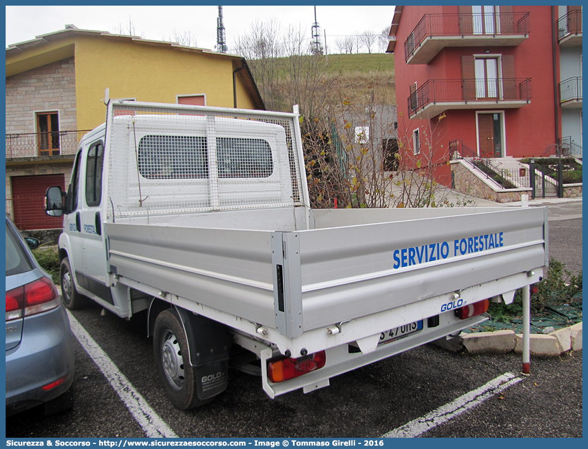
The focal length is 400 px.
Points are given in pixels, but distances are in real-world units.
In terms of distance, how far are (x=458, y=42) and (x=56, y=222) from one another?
24.1m

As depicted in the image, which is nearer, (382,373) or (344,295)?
(344,295)

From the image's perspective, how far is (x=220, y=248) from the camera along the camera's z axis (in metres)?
2.35

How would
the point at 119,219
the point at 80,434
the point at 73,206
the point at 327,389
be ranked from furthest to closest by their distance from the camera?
1. the point at 73,206
2. the point at 119,219
3. the point at 327,389
4. the point at 80,434

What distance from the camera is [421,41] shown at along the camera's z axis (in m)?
23.3

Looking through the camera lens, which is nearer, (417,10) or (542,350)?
(542,350)

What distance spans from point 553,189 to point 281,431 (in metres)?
21.9

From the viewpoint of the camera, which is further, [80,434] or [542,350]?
[542,350]

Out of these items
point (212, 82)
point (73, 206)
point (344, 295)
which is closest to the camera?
point (344, 295)

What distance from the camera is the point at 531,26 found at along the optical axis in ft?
78.5

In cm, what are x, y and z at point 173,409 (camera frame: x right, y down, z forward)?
(-94, 143, 306)

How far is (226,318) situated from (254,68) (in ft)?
58.3

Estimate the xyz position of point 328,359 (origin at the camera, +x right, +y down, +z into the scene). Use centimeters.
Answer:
(21, 82, 242)

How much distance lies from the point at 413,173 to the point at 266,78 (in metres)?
10.9

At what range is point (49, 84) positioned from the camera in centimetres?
1970

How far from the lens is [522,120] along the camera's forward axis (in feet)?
79.8

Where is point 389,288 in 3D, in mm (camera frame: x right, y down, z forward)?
(551, 369, 2281)

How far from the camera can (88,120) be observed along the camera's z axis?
17812 millimetres

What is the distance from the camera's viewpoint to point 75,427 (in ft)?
9.43

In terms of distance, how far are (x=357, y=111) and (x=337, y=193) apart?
154cm

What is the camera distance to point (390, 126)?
23.3 feet

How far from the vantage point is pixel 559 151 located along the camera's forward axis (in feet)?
77.6

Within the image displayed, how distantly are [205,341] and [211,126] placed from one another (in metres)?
2.46
